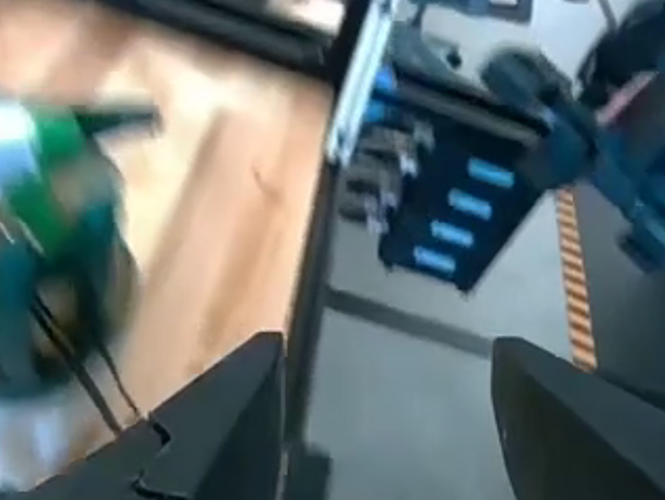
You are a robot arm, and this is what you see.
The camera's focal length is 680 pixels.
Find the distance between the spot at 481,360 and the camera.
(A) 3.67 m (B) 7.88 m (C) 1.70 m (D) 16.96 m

C

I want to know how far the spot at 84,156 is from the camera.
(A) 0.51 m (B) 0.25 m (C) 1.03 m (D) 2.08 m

B

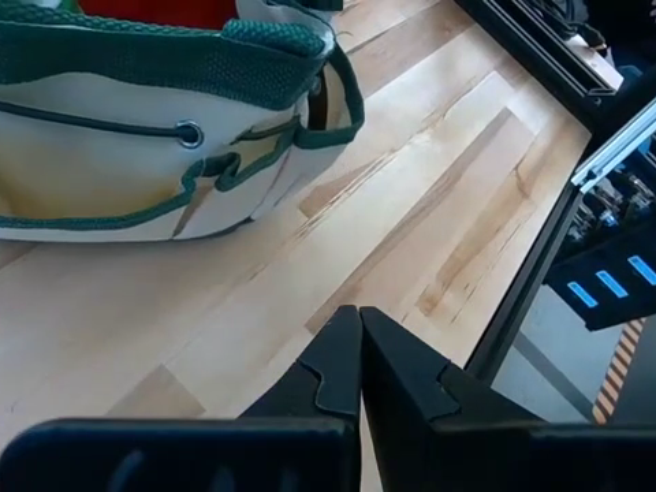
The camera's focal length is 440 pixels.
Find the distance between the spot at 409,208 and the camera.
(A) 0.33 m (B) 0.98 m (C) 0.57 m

A

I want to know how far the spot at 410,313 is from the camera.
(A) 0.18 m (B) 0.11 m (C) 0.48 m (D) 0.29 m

D

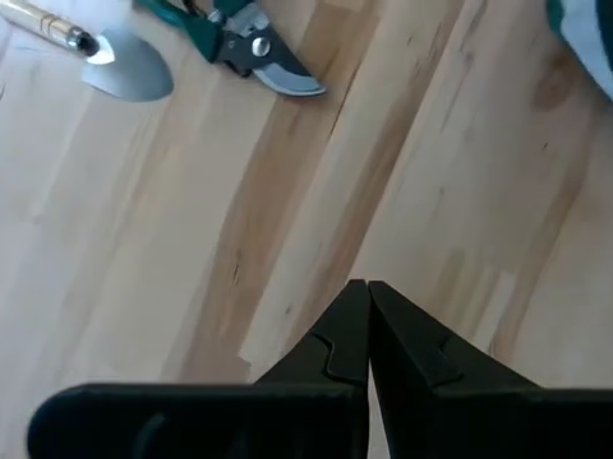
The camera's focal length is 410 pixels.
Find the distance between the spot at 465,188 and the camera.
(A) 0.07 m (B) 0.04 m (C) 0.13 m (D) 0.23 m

D

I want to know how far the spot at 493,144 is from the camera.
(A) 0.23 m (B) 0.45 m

A

